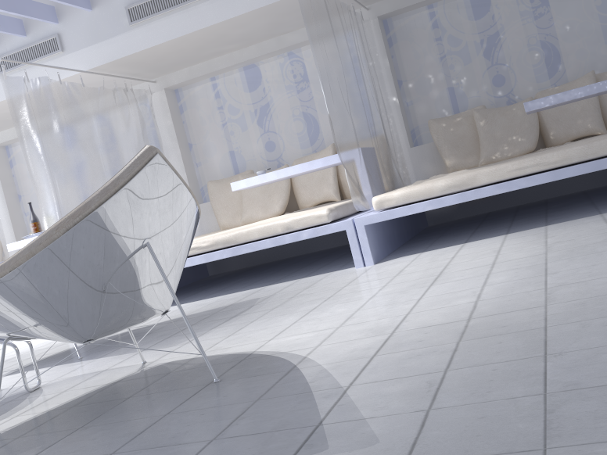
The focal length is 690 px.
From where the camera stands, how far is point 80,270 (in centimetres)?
208

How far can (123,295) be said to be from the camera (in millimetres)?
2222

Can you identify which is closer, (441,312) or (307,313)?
(441,312)

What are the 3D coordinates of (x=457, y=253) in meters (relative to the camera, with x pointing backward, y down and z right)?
(-3.70, 0.14, 0.82)

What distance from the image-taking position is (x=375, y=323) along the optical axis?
7.92 ft

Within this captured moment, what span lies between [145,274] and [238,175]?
439 cm

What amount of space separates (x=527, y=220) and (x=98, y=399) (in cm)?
303

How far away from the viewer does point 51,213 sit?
5053 millimetres

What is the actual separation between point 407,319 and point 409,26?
436cm

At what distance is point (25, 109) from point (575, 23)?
4.37m

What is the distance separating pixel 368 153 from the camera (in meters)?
4.92

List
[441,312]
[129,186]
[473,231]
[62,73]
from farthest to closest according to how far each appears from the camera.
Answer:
[62,73] > [473,231] > [441,312] > [129,186]

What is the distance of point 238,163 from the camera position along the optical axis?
22.4 feet

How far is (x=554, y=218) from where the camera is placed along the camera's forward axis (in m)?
4.16

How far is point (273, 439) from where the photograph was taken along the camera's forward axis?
147cm

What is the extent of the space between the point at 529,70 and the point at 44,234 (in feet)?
15.9

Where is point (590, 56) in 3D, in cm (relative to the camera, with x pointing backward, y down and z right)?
(-565, -141, 237)

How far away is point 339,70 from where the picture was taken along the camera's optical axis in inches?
184

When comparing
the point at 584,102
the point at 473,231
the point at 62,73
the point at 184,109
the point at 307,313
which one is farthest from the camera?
the point at 184,109

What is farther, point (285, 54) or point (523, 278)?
point (285, 54)

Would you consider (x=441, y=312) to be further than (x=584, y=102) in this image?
No

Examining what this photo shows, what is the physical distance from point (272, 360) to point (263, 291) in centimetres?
204

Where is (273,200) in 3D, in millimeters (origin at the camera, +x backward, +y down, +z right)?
(-6247, -244, -270)
